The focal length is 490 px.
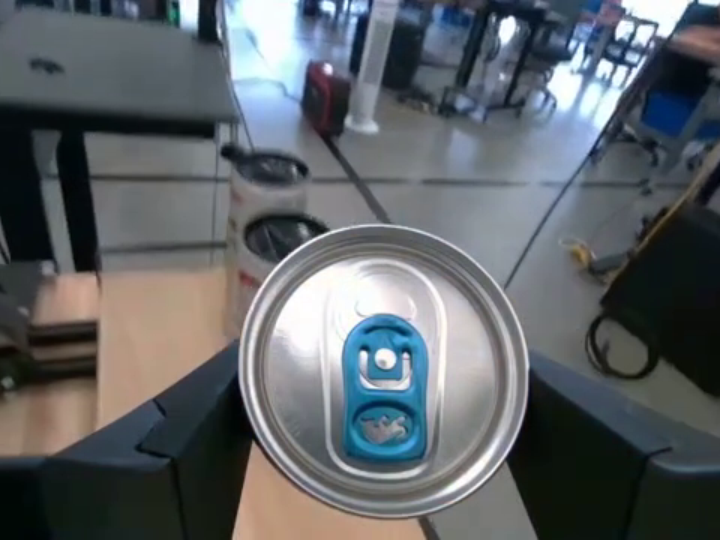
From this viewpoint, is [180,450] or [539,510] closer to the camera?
[180,450]

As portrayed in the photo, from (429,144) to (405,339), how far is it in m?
3.76

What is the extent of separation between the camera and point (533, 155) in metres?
3.93

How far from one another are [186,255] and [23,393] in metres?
1.60

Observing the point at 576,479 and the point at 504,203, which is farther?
the point at 504,203

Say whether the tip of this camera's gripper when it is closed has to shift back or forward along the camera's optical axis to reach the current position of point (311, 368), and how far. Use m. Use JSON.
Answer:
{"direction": "back", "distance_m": 0.022}

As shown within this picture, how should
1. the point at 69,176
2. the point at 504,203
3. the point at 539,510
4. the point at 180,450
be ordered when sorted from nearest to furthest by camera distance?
1. the point at 180,450
2. the point at 539,510
3. the point at 69,176
4. the point at 504,203

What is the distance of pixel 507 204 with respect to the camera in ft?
10.24

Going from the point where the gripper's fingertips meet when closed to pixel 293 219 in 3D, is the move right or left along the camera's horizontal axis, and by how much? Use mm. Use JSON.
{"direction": "left", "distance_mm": 46}

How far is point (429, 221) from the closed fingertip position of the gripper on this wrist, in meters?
2.66

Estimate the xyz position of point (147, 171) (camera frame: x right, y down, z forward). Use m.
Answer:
(-1.136, -0.525, 2.540)

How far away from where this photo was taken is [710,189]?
9.500ft

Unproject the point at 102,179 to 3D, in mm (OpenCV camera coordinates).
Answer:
(-1307, -461, 2394)

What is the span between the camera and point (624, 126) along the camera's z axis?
4224mm

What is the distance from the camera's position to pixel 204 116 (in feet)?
2.84

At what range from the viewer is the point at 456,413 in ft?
0.29

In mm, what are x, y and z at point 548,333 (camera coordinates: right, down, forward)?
(808, 275, 2150)

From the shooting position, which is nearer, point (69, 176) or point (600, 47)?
point (69, 176)

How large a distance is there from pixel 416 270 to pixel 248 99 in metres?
3.93

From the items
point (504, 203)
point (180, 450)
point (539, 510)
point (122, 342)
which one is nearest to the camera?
point (180, 450)

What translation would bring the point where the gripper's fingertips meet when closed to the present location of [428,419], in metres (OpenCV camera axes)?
(0.008, 0.007, -0.023)

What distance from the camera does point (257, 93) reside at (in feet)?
12.70

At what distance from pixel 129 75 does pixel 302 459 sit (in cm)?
106.8

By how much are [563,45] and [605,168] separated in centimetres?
155.5

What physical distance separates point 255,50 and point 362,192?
265.6 centimetres

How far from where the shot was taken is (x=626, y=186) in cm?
376.3

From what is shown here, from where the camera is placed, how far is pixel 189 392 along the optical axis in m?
0.08
